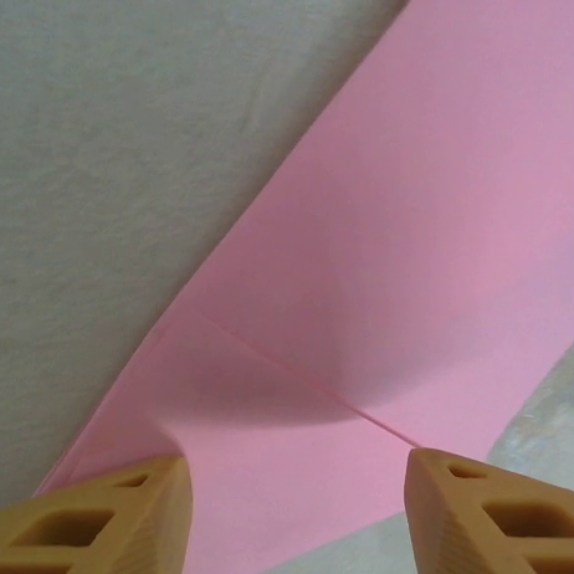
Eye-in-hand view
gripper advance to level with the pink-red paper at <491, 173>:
37 mm
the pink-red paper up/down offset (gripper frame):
Up 50 mm
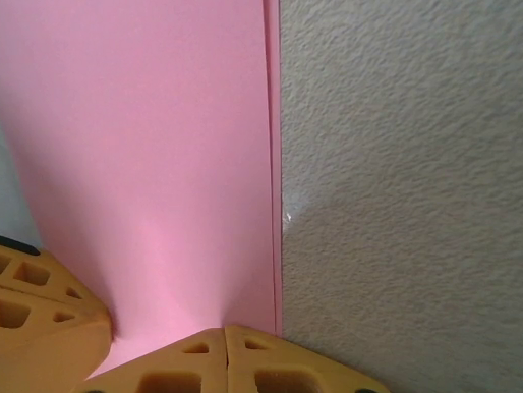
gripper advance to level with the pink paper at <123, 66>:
13 mm
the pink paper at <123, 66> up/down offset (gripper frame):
Up 60 mm
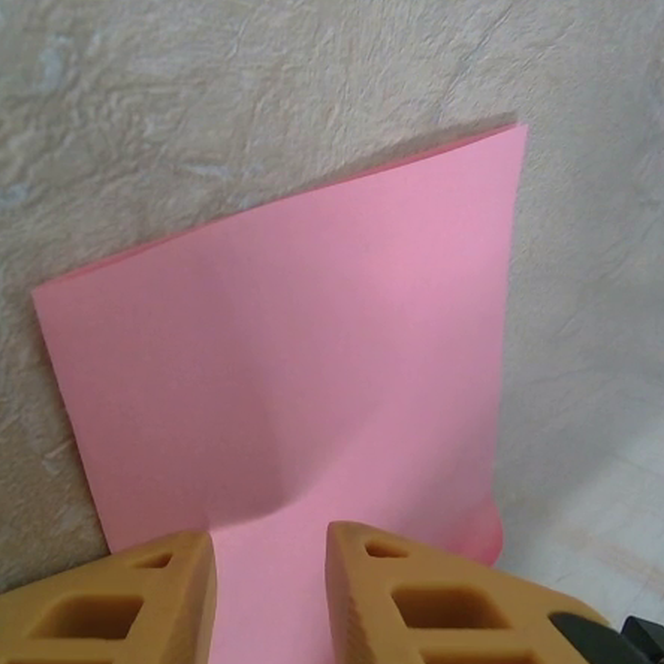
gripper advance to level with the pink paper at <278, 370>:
11 mm
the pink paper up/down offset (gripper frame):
Up 27 mm
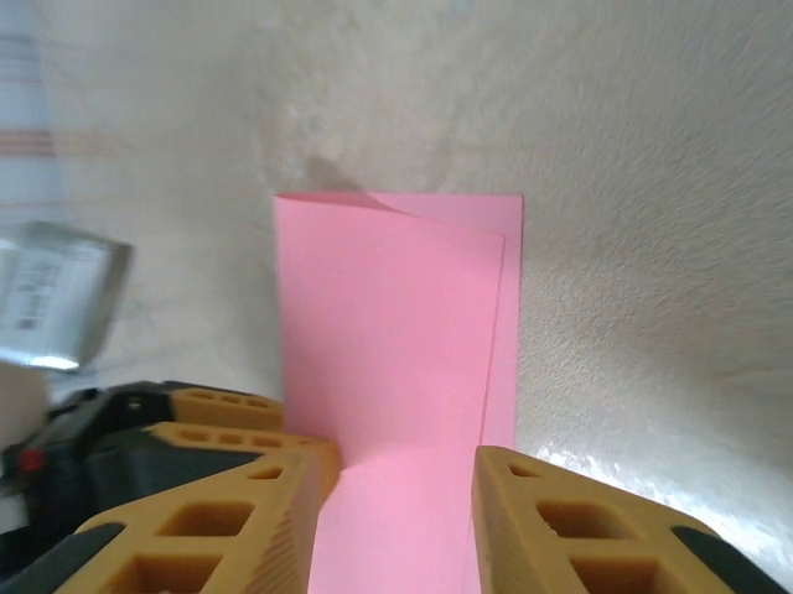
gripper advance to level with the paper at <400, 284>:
72 mm
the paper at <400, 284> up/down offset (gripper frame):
Up 5 mm
